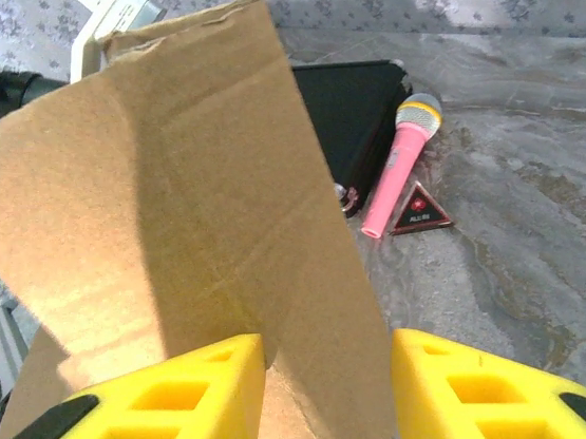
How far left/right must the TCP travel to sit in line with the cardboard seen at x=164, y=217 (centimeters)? Left: 3.4 cm.
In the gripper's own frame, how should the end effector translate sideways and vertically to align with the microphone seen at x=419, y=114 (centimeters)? Right: 10.8 cm and down: 4.3 cm.
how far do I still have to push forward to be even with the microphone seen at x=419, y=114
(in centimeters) 38.4 cm.
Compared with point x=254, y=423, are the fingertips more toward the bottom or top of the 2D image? Top.
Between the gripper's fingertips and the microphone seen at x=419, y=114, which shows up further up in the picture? The microphone seen at x=419, y=114.
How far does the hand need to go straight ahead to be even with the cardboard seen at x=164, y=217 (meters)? 0.006 m.
